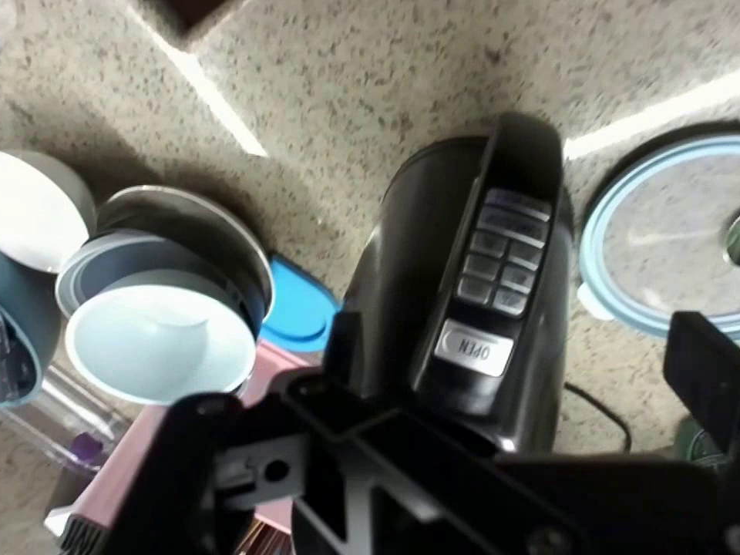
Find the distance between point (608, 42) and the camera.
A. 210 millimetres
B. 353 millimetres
B
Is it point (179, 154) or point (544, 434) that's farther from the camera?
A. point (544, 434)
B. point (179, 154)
B
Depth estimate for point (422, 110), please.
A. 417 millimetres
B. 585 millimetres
A
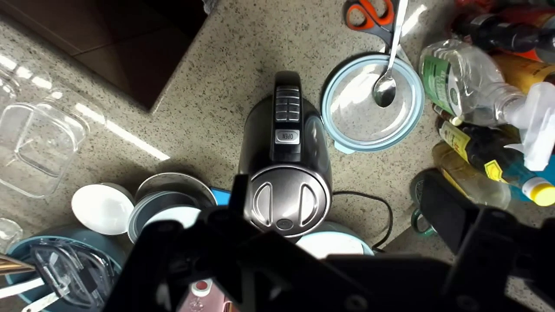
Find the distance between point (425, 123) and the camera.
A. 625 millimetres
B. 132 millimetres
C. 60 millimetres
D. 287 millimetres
A
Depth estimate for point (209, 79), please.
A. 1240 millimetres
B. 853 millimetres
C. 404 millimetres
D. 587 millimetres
D
